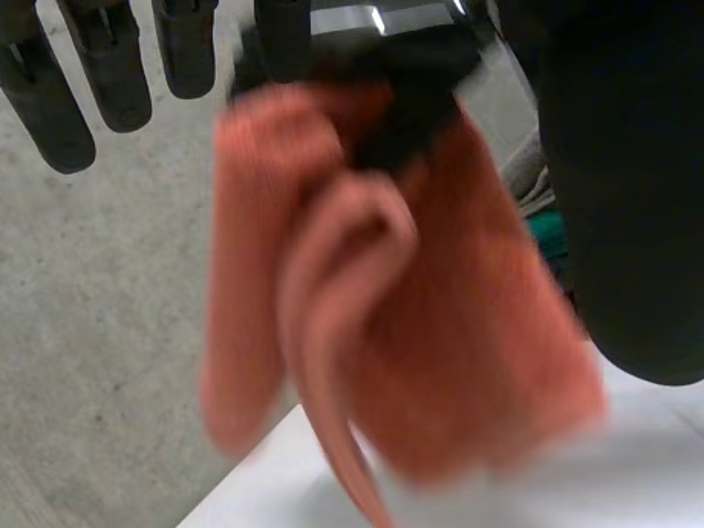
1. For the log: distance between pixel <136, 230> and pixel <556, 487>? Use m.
0.536 meters
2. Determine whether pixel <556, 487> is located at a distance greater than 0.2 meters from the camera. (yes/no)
yes
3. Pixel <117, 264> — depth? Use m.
0.684 meters
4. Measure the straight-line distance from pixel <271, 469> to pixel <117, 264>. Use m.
0.297 meters
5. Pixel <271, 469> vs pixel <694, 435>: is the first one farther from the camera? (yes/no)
yes
